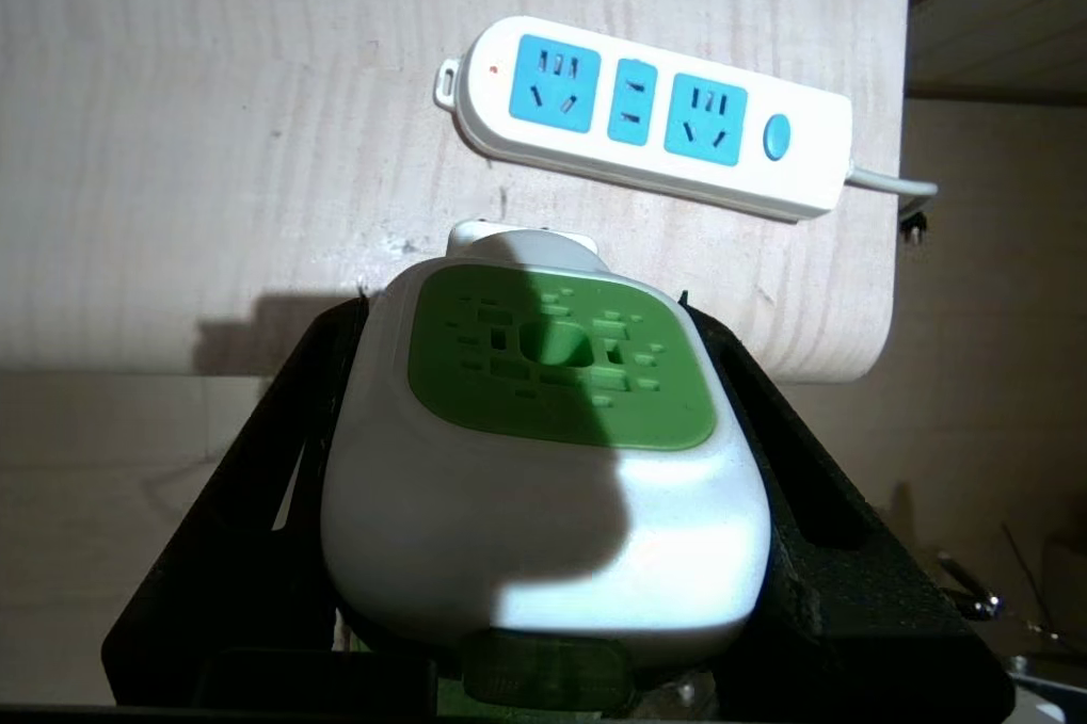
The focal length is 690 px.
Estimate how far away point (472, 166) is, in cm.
29.4
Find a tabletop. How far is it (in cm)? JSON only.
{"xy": [93, 170], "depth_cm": 26.8}
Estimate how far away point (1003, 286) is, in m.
1.17
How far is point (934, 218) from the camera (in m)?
1.13
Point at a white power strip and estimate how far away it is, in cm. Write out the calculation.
Position in the image: (643, 115)
Opposite edges: (438, 71), (849, 160)
Size in the image = √((849 − 438)² + (160 − 71)²) = 421 px
Real size ≈ 17.8 cm
Distance from the camera = focal length × real size / size in the image = 690 × 17.8 / 421 = 29.2 cm
